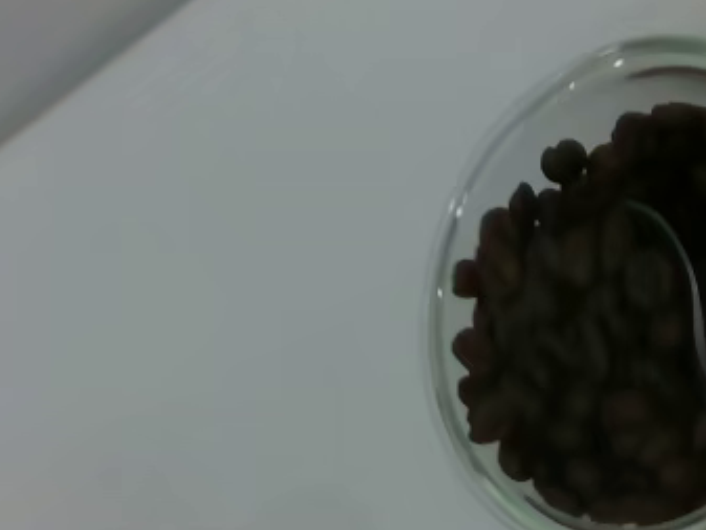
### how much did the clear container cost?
i can't tell its price from a photo.

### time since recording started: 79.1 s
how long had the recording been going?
79.1 seconds

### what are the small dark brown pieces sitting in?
they're in a round clear container that's resting on a white surface.

### What distance is the point @ (650, 302) from the camera at, in mm?
221 millimetres

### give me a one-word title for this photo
beans

